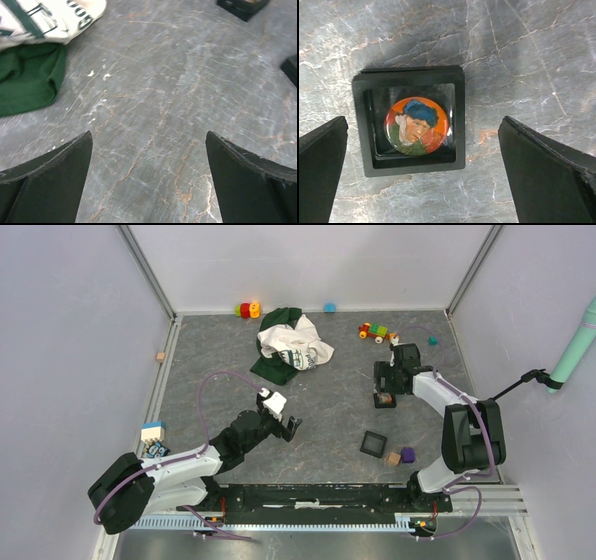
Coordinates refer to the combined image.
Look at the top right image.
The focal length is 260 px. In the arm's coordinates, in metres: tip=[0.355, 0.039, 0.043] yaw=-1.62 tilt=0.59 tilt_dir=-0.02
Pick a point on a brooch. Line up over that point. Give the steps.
Brooch: pixel (416, 125)
Spot straight below the gripper: (423, 105)
Gap right in the image ≈ -0.005 m
Gap up in the image ≈ -0.013 m
Image right, in the arm's axes = (cos(yaw), sin(yaw)) = (cos(-1.62), sin(-1.62)) = (-0.049, -0.999)
Image up, in the arm's axes = (-sin(yaw), cos(yaw)) = (0.999, -0.049)
Move = gap right × image right + gap up × image up = -0.005 × (-0.049, -0.999) + (-0.013) × (0.999, -0.049) = (-0.013, 0.006) m
Target = tip + move = (0.355, 0.039) + (-0.013, 0.006) = (0.342, 0.045) m
Length of the move = √((-0.013)² + 0.006²) = 0.014 m
Lined up to begin with (within 0.02 m)? 0.014 < 0.02, so yes
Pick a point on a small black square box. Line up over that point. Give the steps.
Small black square box: pixel (360, 127)
Spot straight below the gripper: (423, 105)
Gap right in the image ≈ -0.041 m
Gap up in the image ≈ -0.012 m
Image right, in the arm's axes = (cos(yaw), sin(yaw)) = (cos(-1.62), sin(-1.62)) = (-0.049, -0.999)
Image up, in the arm's axes = (-sin(yaw), cos(yaw)) = (0.999, -0.049)
Move = gap right × image right + gap up × image up = -0.041 × (-0.049, -0.999) + (-0.012) × (0.999, -0.049) = (-0.010, 0.042) m
Target = tip + move = (0.355, 0.039) + (-0.010, 0.042) = (0.345, 0.081) m
Length of the move = √((-0.010)² + 0.042²) = 0.043 m
Lined up to begin with (within 0.02 m)? 0.043 ≥ 0.02, so no
